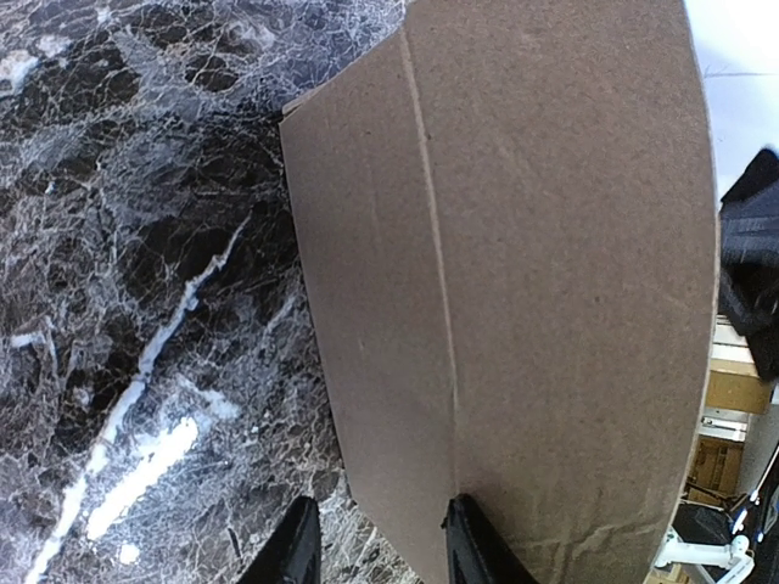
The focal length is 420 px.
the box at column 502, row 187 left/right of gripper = right
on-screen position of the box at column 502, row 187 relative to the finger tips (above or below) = above
